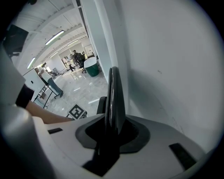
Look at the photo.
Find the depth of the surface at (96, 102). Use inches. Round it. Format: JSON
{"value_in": 49}

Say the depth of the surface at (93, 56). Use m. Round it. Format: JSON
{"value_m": 3.10}

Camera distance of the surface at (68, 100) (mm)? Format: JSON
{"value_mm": 1543}

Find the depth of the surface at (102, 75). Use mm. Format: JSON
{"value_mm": 2173}

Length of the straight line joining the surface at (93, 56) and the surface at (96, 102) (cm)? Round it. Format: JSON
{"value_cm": 319}

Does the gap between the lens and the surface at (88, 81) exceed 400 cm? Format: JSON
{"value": false}

